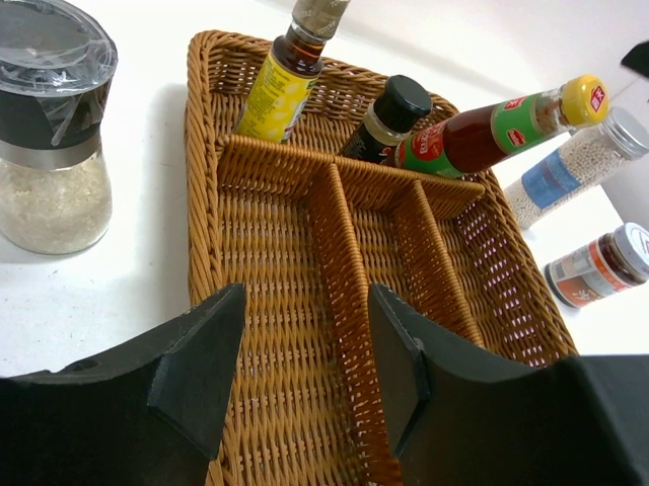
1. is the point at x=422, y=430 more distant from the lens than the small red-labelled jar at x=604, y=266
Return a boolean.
false
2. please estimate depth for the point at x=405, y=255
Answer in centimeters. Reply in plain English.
That's 35 cm.
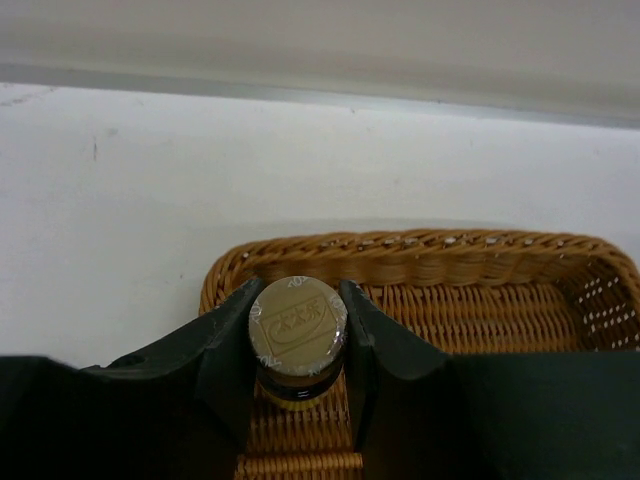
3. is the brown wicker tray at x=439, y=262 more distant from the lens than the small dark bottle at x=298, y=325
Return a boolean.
true
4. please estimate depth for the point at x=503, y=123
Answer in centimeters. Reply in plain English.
That's 39 cm.
